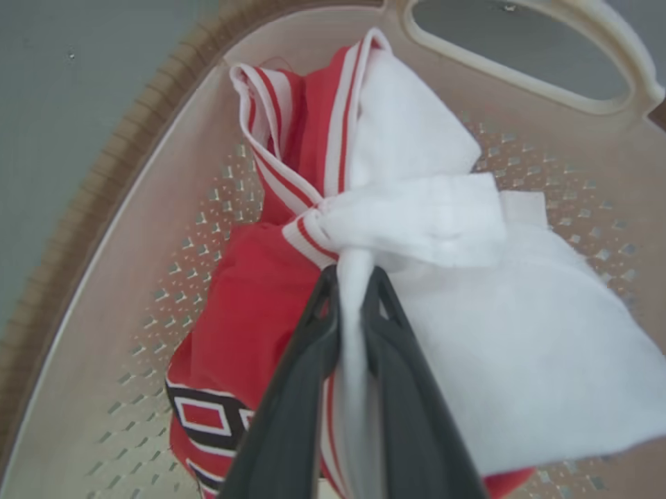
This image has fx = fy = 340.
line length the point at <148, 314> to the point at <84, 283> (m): 0.039
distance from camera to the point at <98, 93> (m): 0.289
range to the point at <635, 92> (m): 0.132
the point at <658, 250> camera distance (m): 0.148
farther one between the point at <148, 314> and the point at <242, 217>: point at <242, 217>
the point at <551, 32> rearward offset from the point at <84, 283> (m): 0.214
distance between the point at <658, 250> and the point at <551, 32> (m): 0.289
